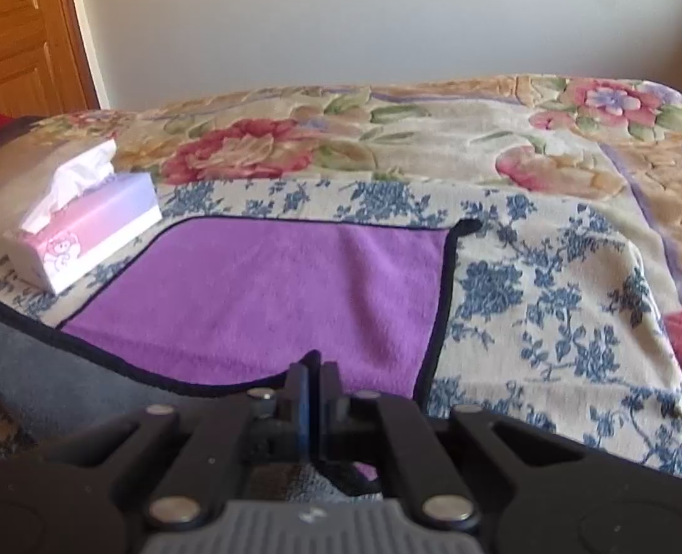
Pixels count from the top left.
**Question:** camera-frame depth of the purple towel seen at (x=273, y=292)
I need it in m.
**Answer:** 0.311 m

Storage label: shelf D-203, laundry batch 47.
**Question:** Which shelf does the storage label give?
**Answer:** Shelf D-203

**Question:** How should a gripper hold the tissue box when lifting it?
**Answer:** Gently, without crushing the sides

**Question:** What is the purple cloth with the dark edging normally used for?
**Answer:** It is normally used for wiping or drying things.

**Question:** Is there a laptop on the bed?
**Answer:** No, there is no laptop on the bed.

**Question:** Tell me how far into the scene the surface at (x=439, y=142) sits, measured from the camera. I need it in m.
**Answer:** 0.557 m

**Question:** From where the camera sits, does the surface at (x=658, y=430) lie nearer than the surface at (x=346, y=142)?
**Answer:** yes

